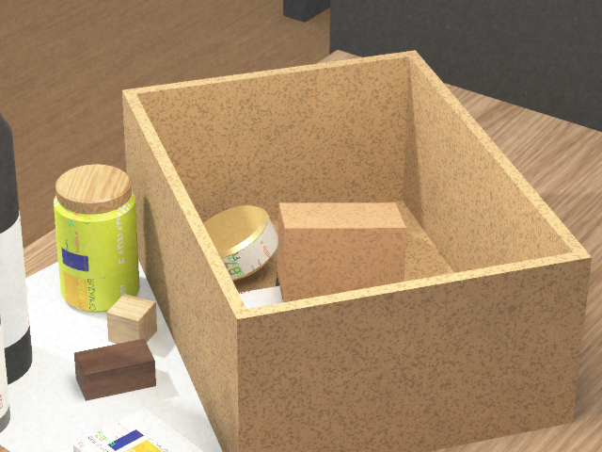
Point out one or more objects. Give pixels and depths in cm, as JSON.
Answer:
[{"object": "block", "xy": [132, 319], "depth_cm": 155.4}]

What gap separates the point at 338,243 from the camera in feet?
4.890

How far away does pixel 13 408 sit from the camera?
4.905 feet

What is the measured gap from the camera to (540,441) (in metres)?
1.463

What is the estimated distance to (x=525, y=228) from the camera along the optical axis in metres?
1.490

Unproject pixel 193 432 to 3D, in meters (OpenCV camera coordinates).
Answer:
(-0.092, 0.177, 1.468)

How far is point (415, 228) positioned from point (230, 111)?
0.751 ft

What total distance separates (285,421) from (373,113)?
447mm

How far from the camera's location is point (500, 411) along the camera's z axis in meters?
1.452

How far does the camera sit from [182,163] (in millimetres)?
1689

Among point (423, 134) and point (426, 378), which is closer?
point (426, 378)

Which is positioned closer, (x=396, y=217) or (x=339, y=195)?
(x=396, y=217)

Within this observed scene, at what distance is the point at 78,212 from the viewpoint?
5.122ft

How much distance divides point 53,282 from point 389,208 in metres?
0.351

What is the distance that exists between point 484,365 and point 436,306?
83 mm

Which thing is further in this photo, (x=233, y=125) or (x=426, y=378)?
(x=233, y=125)

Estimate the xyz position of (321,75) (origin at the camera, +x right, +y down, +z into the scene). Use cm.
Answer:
(2.0, -14.8, 168.6)

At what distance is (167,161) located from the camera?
1523 millimetres
